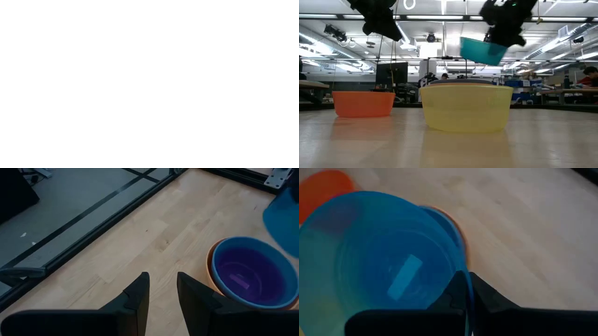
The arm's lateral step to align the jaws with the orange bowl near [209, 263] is 11 cm to the right.
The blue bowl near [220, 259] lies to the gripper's right.
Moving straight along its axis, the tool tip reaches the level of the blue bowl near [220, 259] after 22 cm.
